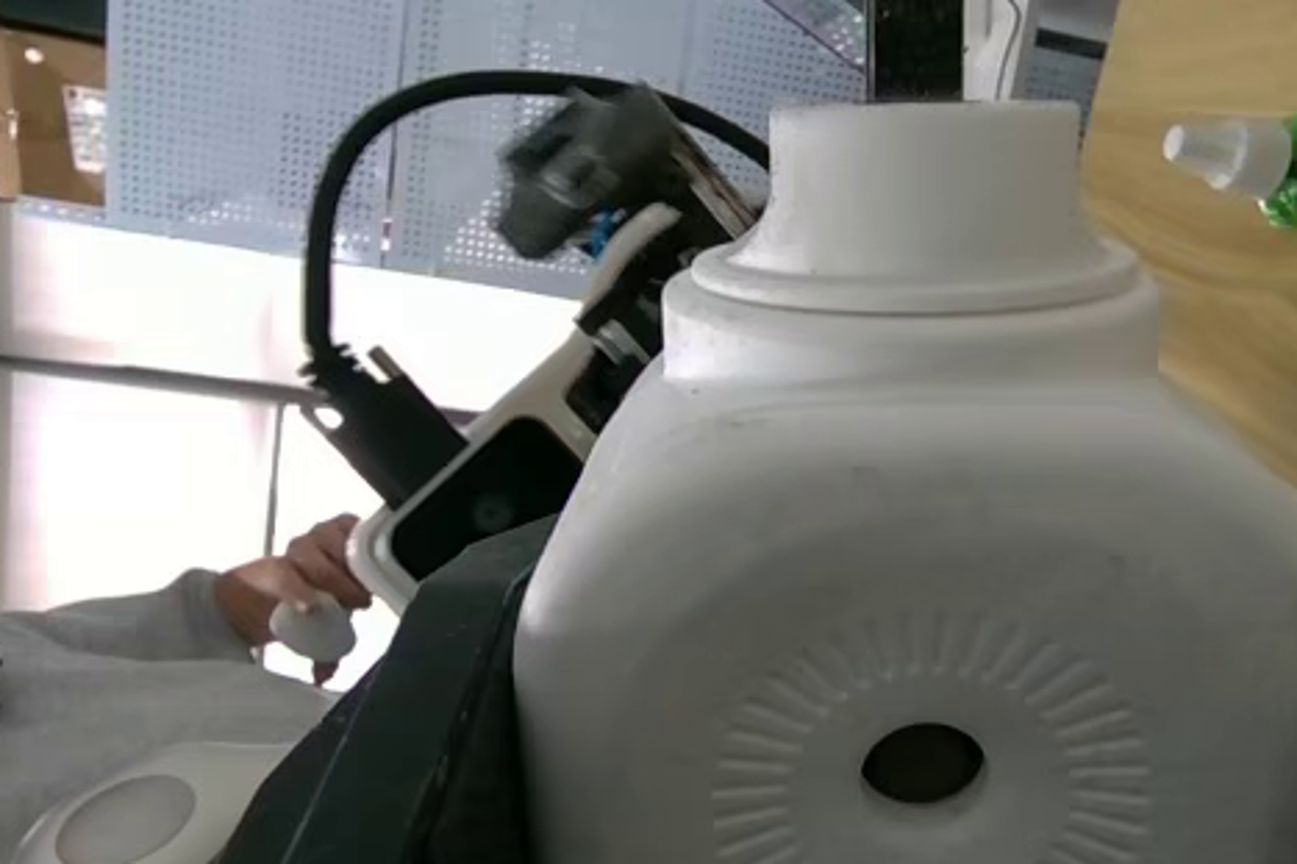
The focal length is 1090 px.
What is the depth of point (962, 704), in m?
0.070
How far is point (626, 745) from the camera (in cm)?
6.9
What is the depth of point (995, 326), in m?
0.068
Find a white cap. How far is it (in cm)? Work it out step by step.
Pixel: (1237, 156)
Opposite edges: (1167, 159), (1290, 159)
Span in pixels = 1290 − 1167 = 123 px
Physical span ≈ 4.7 cm
Distance from the camera = focal length × physical span / span in pixels = 1090 × 4.7 / 123 = 41.7 cm
